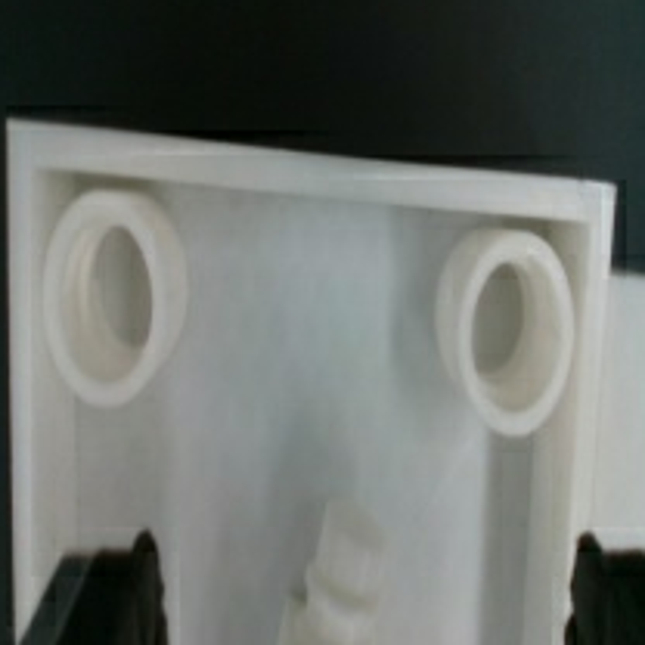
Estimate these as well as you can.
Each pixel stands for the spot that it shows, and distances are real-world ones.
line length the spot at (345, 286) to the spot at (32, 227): 8.9 centimetres
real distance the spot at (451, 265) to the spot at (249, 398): 7.0 centimetres
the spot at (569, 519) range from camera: 14.5 centimetres
